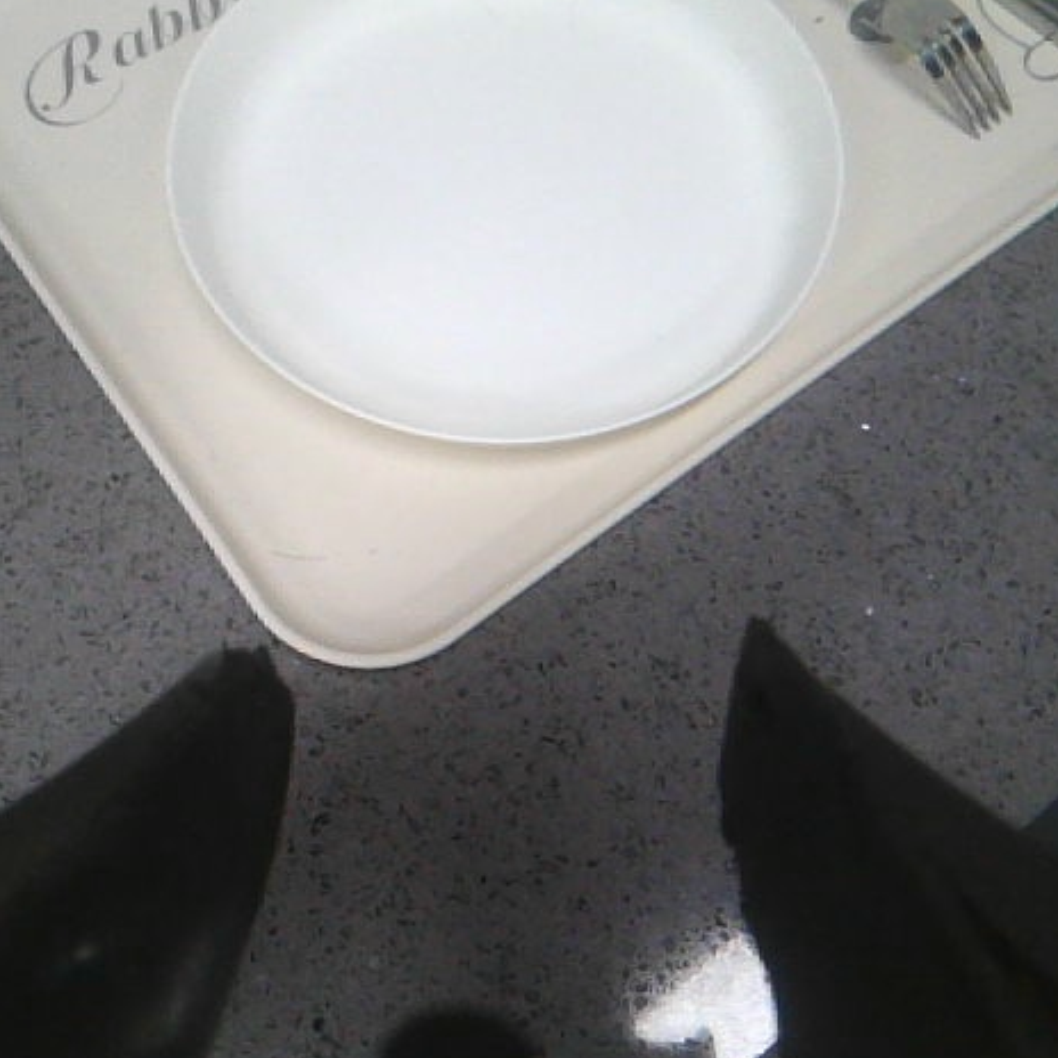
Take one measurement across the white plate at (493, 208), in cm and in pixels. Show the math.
Real size ≈ 18.0 cm
Edge pixels: (172, 210), (837, 210)
Apparent size = 837 - 172 = 665 px
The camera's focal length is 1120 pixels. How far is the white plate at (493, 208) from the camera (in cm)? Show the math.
Depth = focal length × real size / apparent size = 1120 × 18.0 / 665 = 30.3 cm
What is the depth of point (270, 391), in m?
0.30
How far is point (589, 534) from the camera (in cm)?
28.0
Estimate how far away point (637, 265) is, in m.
0.31
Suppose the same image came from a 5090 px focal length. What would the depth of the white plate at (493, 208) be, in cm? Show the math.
Depth = focal length × real size / apparent size = 5090 × 18.0 / 665 = 137.8 cm
